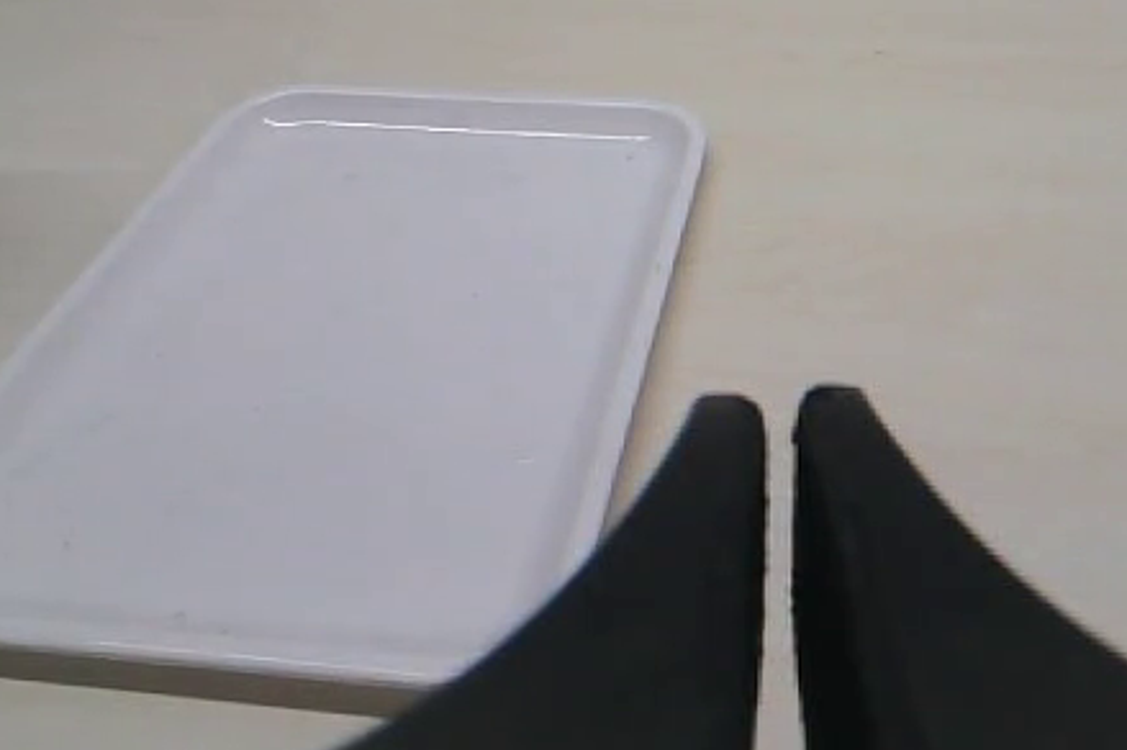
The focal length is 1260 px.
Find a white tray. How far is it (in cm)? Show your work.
Position in the image: (304, 371)
Endpoints: (5, 363), (629, 418)
Span in the image = sqrt((629 - 5)^2 + (418 - 363)^2) = 626 px
Real span ≈ 20.0 cm
Distance from the camera = focal length * real span / span in the image = 1260 * 20.0 / 626 = 40.3 cm
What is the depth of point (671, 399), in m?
0.393
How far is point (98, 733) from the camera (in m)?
0.308
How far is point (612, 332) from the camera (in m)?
0.418
